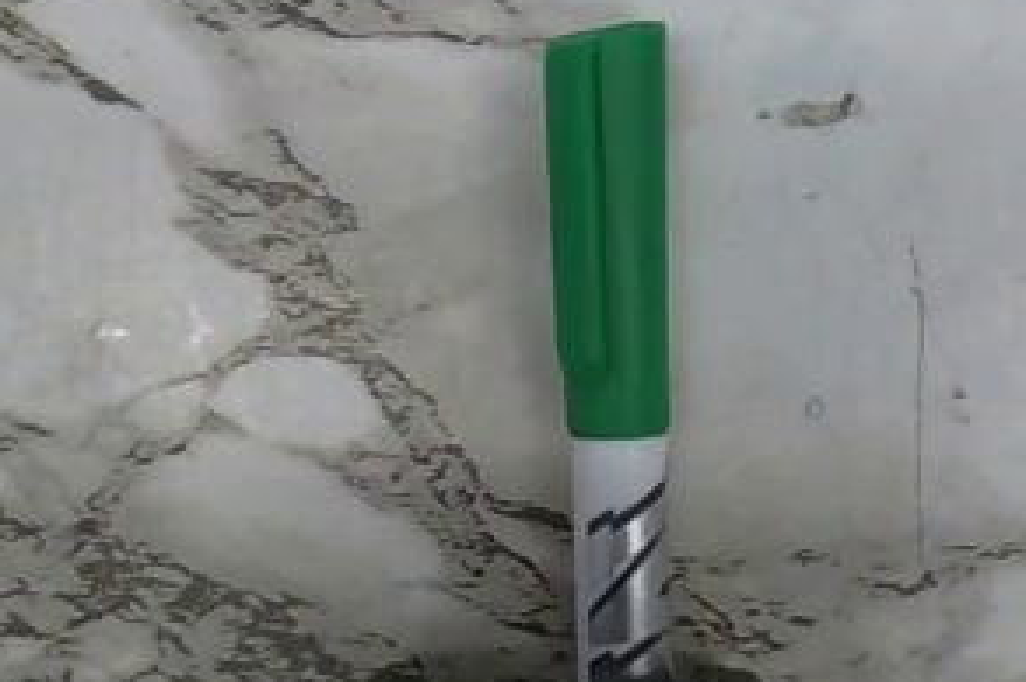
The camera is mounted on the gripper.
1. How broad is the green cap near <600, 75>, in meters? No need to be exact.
0.01 meters
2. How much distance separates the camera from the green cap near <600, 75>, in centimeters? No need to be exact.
13 centimeters
